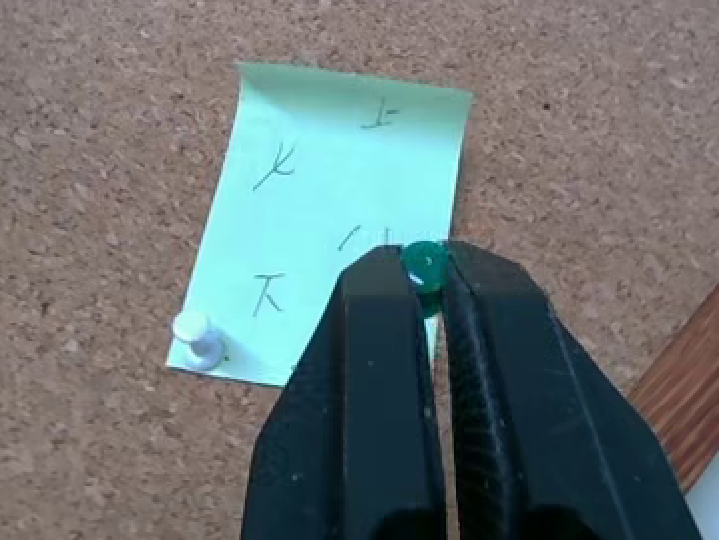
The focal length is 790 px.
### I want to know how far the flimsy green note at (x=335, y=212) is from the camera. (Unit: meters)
0.169 meters

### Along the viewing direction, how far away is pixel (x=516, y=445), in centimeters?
6.5 centimeters

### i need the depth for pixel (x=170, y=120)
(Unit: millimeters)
179 millimeters

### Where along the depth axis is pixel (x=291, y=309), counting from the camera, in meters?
0.158 meters

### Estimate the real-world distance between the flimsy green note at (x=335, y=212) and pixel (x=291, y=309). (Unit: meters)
0.025 meters

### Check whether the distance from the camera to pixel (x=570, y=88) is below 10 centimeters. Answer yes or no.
no

